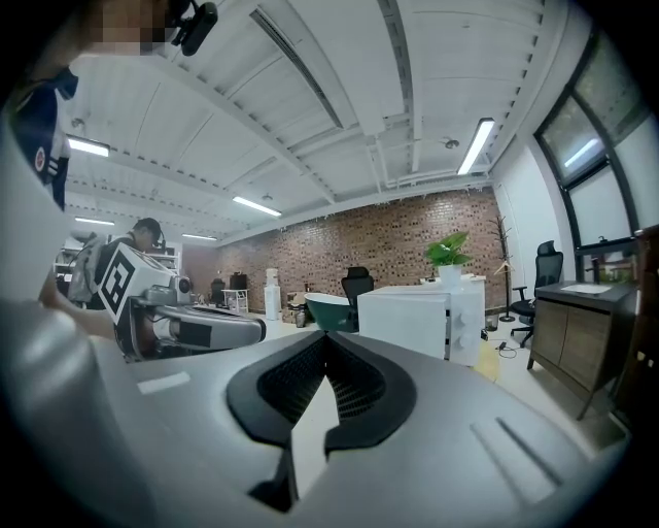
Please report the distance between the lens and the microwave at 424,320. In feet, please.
About 1.3 ft.

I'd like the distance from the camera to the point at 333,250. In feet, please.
About 11.3 ft.

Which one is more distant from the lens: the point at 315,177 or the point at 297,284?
The point at 297,284.

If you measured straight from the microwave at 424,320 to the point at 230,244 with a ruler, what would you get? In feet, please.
20.8 ft

